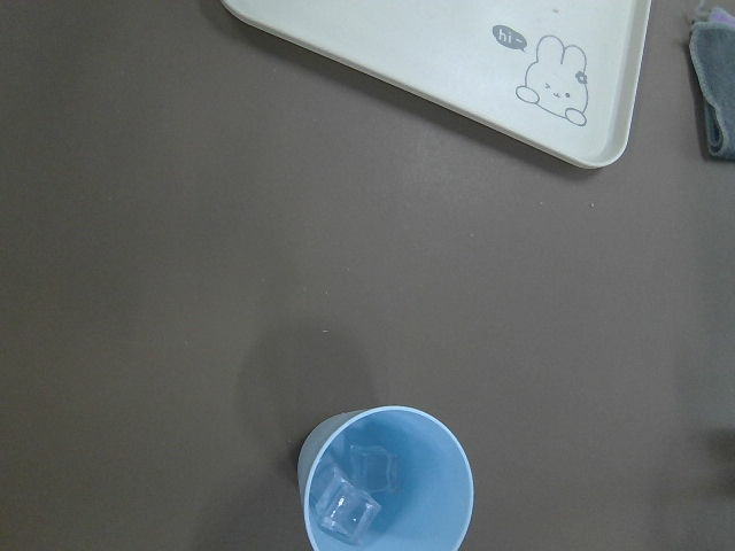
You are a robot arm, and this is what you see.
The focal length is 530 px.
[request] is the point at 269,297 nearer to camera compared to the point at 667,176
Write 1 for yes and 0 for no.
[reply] 1
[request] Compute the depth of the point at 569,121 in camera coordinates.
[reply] In this image, the depth of the point at 569,121 is roughly 38.8 cm.
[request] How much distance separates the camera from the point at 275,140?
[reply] In camera coordinates, the point at 275,140 has a depth of 32.6 cm.
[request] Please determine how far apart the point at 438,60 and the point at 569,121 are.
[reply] The segment joining the point at 438,60 and the point at 569,121 has a length of 10.7 cm.
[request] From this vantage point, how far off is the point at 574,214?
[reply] The camera sees the point at 574,214 at a depth of 37.8 cm.
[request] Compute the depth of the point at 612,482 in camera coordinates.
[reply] The range from the camera to the point at 612,482 is 35.3 cm.
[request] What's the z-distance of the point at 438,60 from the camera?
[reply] From where the picture was taken, the point at 438,60 is about 36.6 cm away.
